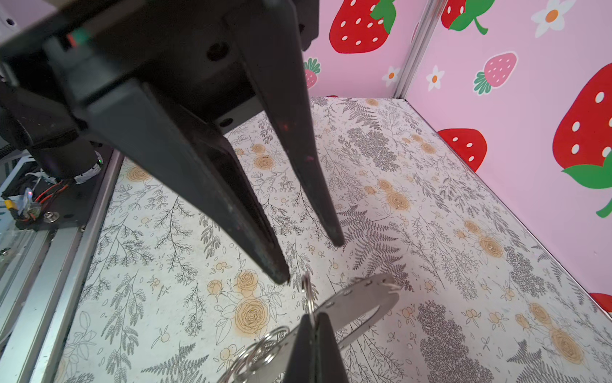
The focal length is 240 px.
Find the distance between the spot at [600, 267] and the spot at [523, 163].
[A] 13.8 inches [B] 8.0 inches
B
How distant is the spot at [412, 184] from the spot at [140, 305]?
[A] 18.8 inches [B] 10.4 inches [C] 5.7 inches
A
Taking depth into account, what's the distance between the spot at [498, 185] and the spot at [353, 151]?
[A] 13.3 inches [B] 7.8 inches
A
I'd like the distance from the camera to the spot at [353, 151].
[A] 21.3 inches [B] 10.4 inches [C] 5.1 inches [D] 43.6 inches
A
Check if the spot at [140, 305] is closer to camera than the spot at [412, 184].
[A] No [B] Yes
B
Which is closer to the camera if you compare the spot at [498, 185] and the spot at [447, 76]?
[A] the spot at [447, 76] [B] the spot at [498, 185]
B
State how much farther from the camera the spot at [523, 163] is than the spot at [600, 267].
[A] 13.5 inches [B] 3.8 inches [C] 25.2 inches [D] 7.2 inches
B
